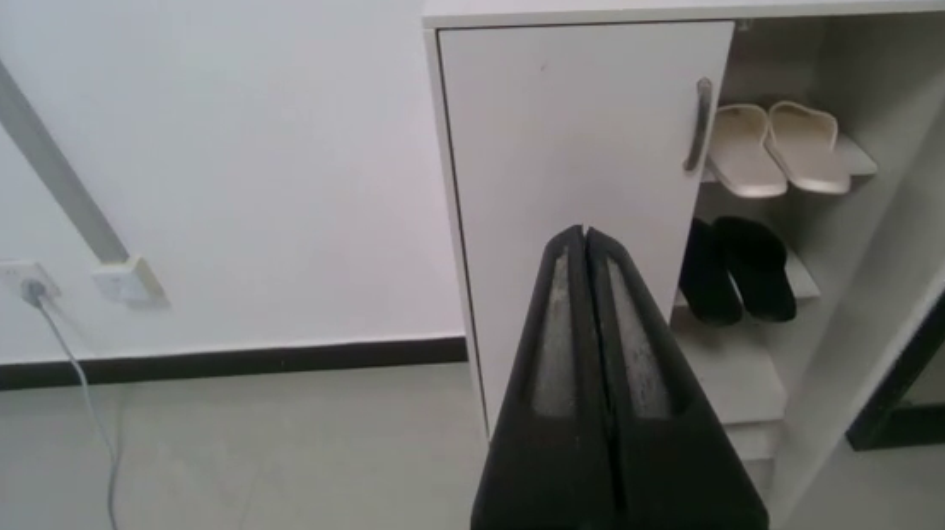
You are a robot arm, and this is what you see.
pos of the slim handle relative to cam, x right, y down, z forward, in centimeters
(13.7, -15.6, 46.3)

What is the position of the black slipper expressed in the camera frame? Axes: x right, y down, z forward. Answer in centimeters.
(30.0, -3.4, 79.4)

